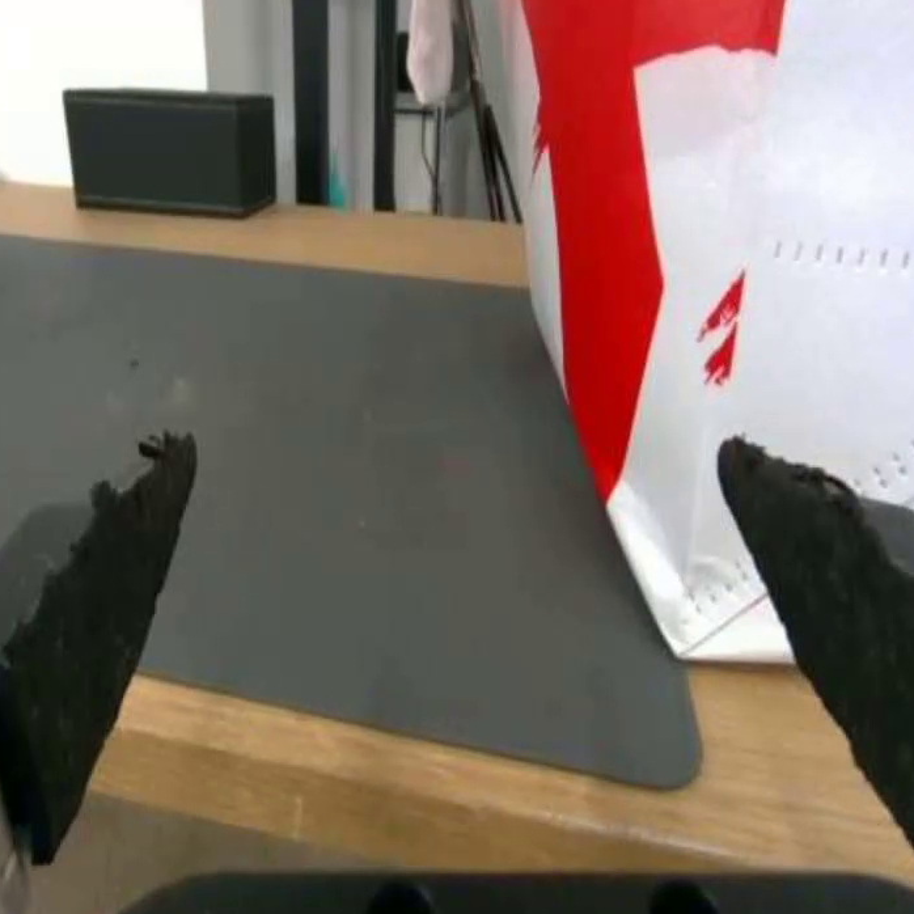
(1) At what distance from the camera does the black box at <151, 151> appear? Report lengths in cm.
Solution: Depth: 70.7 cm.
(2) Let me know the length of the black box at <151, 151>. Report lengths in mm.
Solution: About 227 mm, I think.
